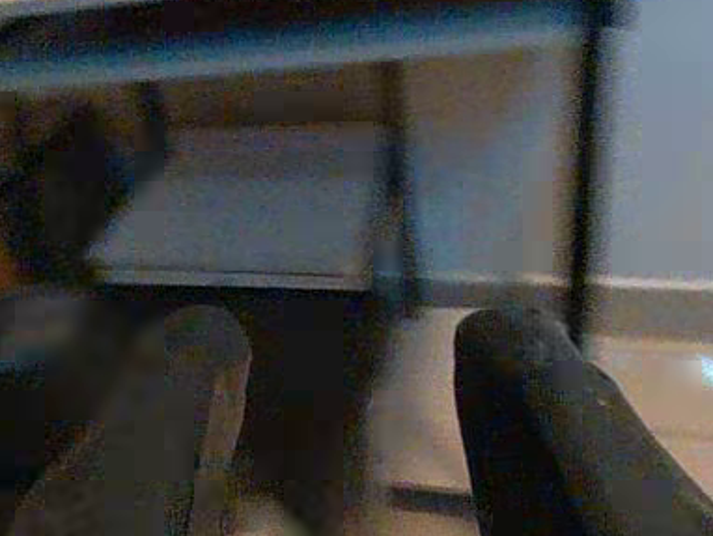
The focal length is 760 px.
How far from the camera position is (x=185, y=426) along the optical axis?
0.070m

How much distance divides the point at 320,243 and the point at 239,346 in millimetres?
764

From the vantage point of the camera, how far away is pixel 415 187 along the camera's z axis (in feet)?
3.553

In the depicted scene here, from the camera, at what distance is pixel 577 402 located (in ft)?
0.245

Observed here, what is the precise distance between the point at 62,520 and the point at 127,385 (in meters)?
0.018

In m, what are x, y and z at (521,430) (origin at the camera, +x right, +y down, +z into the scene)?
(0.016, 0.016, 0.078)

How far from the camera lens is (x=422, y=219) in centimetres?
111.2

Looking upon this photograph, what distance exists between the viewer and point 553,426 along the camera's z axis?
0.072 meters

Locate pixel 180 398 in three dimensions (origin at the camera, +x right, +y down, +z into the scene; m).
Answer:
(-0.017, 0.013, 0.074)

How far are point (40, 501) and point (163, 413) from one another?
0.013 meters

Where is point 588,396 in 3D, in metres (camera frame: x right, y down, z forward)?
(0.022, 0.012, 0.076)

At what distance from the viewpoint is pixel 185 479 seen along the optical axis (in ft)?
0.210

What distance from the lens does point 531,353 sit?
0.084 metres

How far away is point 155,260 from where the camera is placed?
34.25 inches

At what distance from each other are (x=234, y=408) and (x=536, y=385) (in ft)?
0.108

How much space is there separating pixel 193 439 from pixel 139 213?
92.6 cm

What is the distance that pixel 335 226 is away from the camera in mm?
876
